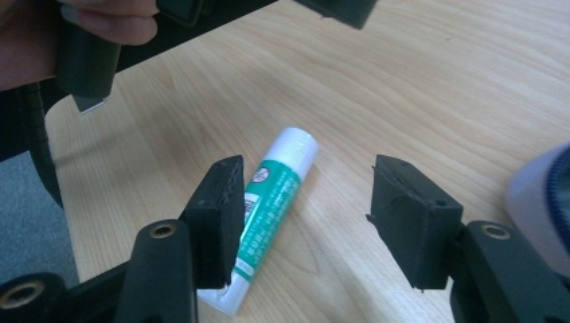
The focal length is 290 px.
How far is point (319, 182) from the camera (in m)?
0.17
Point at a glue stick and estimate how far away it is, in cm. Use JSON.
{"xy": [272, 216], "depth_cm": 13.6}
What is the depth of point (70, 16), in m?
0.13
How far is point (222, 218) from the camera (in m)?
0.07
